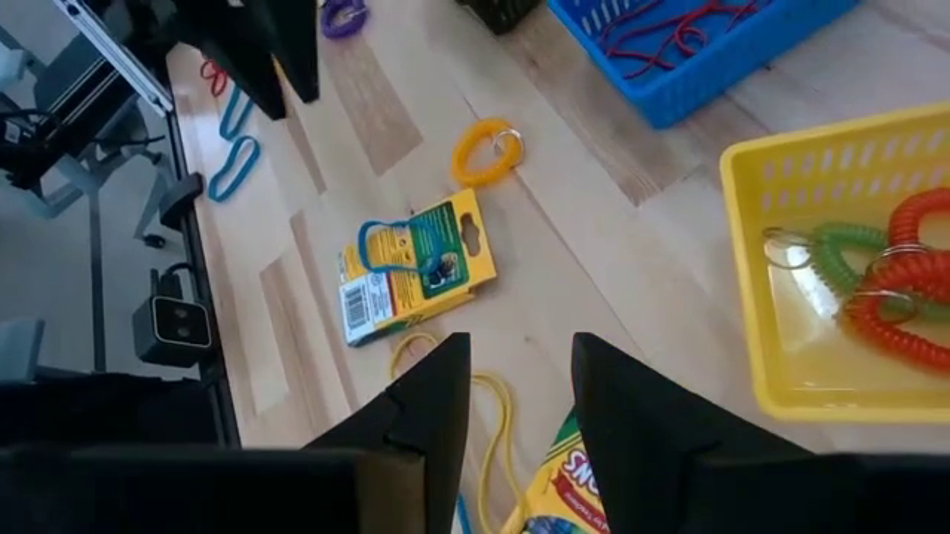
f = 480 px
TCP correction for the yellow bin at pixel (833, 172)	145 millimetres to the right / 22 millimetres up
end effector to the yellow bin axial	114 millimetres
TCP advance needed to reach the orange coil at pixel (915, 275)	81 millimetres
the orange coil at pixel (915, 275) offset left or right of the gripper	164 millimetres to the right
